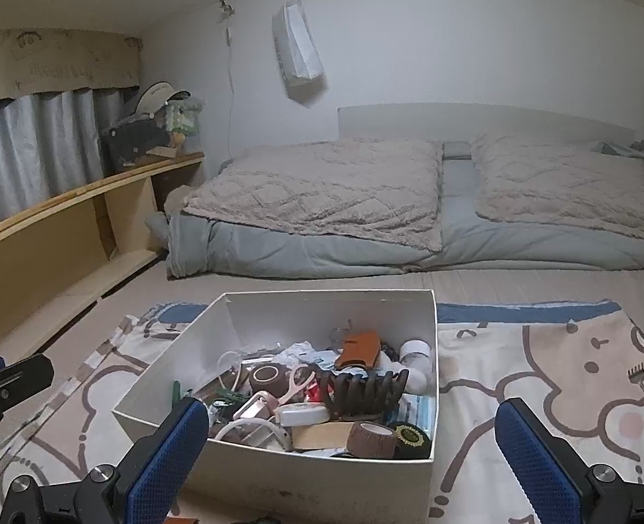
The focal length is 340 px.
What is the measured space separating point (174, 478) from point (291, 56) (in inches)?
45.04

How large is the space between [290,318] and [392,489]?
29.9cm

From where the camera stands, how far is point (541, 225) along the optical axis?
69.3cm

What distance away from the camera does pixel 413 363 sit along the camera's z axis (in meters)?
0.38

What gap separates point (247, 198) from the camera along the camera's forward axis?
85.9cm

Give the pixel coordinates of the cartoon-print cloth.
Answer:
(598, 420)

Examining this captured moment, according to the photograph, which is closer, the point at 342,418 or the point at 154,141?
the point at 342,418

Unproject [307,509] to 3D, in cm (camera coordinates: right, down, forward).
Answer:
(-1.7, 20.8, 23.3)

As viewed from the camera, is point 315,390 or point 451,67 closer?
point 315,390

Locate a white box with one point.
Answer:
(307, 491)

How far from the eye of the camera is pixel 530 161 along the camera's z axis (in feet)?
2.51

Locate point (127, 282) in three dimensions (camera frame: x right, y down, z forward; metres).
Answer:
(-0.580, 0.043, 0.891)

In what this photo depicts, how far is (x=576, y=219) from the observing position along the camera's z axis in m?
0.66

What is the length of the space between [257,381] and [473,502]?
25.7cm

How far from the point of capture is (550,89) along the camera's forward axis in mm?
876

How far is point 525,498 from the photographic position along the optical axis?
0.21 meters

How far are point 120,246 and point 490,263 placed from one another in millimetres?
1193

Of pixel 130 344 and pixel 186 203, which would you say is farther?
pixel 186 203

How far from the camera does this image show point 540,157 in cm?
76.7
